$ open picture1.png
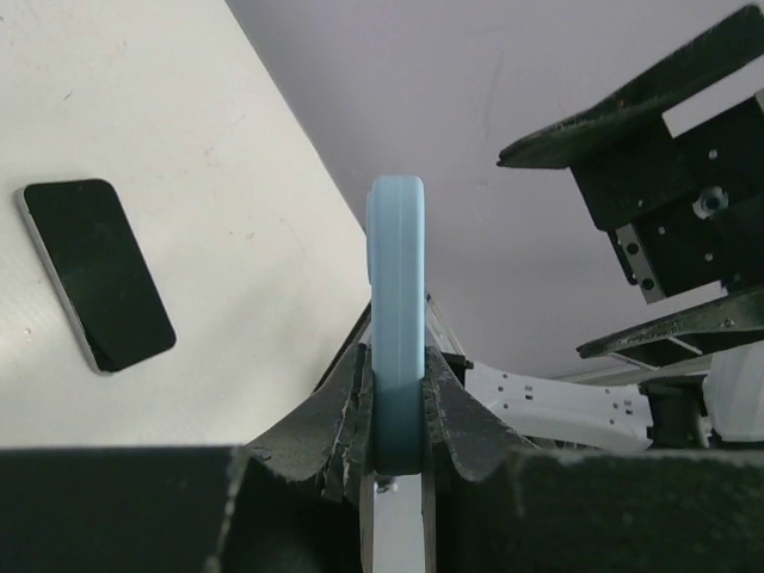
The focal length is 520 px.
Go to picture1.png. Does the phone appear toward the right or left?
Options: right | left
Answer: left
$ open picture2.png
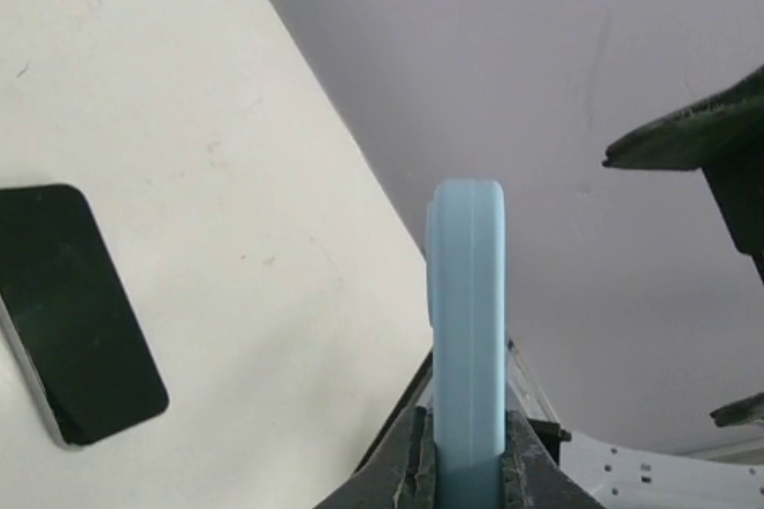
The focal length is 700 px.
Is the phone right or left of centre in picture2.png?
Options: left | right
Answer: left
